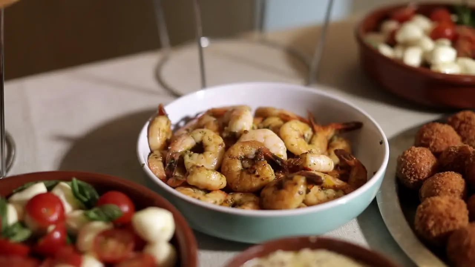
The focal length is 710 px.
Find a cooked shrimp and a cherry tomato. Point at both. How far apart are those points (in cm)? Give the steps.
Cooked shrimp: at (249, 166), depth ≈ 54.1 cm
Cherry tomato: at (138, 261), depth ≈ 44.5 cm
Gap across the image ≈ 8.9 cm
Depth gap = 54.1 − 44.5 = 9.6 cm
Total distance = √(gap across the image² + depth gap²) = √(8.9² + 9.6²) = 13.1 cm
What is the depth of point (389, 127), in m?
0.685
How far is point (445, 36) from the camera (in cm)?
74.2
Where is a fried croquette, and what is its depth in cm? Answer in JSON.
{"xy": [439, 218], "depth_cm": 50.6}
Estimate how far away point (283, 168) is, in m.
0.551
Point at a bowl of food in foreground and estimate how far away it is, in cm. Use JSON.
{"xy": [262, 160], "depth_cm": 54.4}
